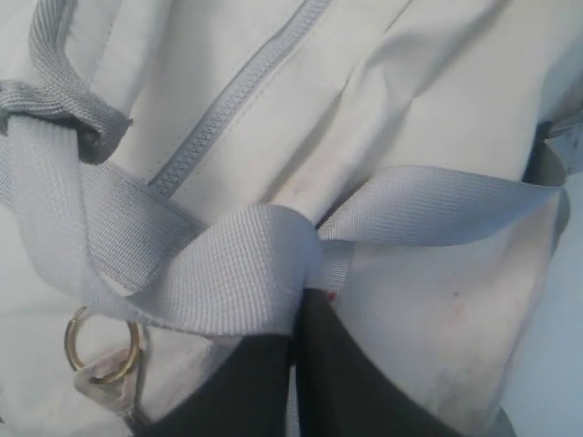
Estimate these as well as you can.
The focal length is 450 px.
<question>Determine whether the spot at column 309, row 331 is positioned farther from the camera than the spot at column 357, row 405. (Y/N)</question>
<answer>Y</answer>
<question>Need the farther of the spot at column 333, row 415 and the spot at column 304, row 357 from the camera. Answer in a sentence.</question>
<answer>I think the spot at column 304, row 357.</answer>
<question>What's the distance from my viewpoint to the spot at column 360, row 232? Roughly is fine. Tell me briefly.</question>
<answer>Approximately 156 mm.</answer>
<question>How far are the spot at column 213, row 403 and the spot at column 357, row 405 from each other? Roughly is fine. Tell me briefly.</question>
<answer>About 22 mm.</answer>
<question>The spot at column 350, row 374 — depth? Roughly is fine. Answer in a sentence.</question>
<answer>The depth is 77 mm.</answer>
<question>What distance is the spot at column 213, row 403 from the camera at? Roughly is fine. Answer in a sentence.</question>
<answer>It's roughly 67 mm from the lens.</answer>
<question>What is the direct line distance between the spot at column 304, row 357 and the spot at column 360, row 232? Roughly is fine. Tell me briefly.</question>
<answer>roughly 69 mm</answer>
